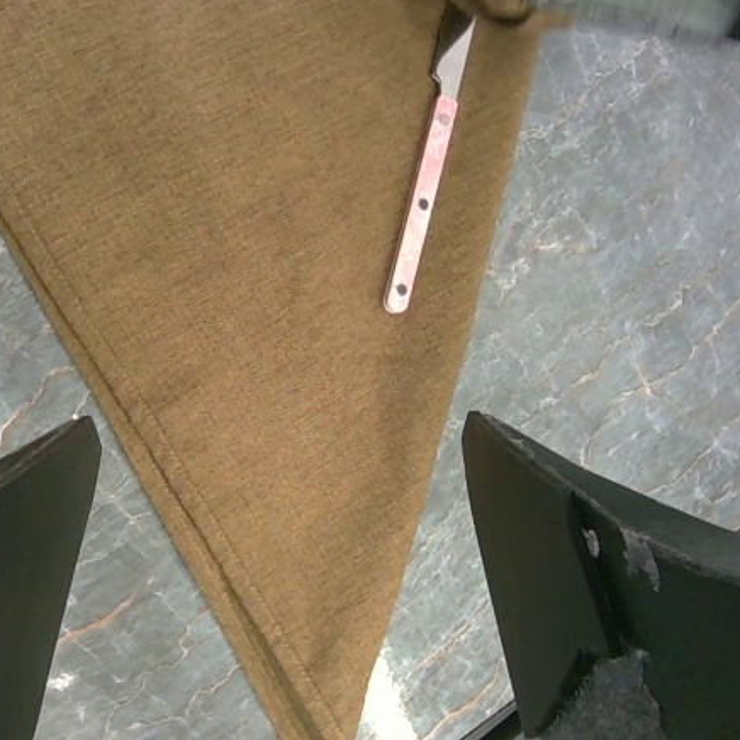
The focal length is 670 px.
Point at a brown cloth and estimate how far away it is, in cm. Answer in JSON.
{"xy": [184, 119], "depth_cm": 30.0}
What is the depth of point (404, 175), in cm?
34.5
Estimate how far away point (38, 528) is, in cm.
11.4
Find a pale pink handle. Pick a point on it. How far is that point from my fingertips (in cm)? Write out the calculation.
Where the fingertips would meet: pixel (278, 433), depth ≈ 14.9 cm
Pale pink handle: pixel (399, 289), depth ≈ 34.5 cm
Forward = object depth - fingertip depth = 34.5 - 14.9 = 19.6 cm
Right of the fingertips ≈ 6.1 cm
Down from the fingertips ≈ -5.0 cm
Distance = √(forward² + right² + down²) = √(19.6² + 6.1² + (-5.0)²) = 21.1 cm
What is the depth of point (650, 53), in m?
0.410
